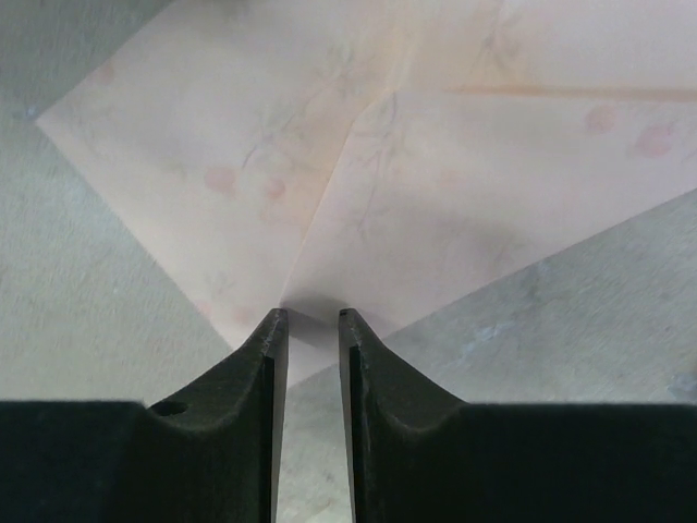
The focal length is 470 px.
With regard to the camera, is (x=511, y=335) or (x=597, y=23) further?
(x=511, y=335)

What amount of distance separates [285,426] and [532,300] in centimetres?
9.7

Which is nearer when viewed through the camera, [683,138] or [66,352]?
[683,138]

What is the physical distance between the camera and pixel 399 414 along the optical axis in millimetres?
77

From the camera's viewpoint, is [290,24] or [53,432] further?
[290,24]

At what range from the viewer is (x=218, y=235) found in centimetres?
13.8

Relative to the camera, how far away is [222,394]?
0.087 metres

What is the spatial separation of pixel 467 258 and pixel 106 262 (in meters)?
0.112

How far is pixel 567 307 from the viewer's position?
0.151 m

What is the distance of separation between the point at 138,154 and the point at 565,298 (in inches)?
5.26

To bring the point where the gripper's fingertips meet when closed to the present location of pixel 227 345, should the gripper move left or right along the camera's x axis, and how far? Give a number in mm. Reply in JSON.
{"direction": "left", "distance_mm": 30}

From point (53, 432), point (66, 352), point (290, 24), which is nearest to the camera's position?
point (53, 432)

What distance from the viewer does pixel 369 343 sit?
0.124 meters

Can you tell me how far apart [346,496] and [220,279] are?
0.106 metres

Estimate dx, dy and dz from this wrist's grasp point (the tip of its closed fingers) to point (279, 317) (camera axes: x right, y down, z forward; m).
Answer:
(-0.010, -0.011, -0.002)

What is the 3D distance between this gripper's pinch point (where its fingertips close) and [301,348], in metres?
0.011

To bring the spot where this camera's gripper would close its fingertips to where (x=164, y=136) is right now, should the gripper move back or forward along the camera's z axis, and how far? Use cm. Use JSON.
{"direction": "back", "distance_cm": 2.1}

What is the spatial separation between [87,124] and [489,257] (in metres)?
0.121

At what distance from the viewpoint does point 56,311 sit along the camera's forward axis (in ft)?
0.502

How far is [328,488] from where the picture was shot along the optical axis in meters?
0.187

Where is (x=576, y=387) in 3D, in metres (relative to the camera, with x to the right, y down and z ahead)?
(0.077, 0.043, 0.164)

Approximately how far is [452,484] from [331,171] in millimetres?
98

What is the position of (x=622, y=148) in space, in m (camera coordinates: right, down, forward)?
(0.073, -0.030, 0.130)

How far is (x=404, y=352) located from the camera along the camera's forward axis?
15.8 cm

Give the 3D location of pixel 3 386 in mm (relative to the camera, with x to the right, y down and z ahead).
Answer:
(-129, 47, 167)

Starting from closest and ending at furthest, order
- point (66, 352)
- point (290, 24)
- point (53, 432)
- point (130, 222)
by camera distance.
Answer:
1. point (53, 432)
2. point (290, 24)
3. point (130, 222)
4. point (66, 352)

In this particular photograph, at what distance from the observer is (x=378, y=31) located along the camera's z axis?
0.117 meters
